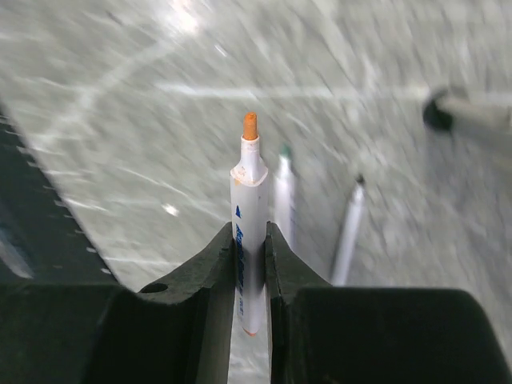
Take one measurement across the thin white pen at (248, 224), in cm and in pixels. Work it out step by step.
True size: about 1.2 cm
Endpoints: (232, 224), (266, 224)
Apparent size = 266 - 232 = 34 px
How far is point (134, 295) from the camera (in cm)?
4.0
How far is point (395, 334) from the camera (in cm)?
3.1
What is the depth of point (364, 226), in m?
0.209
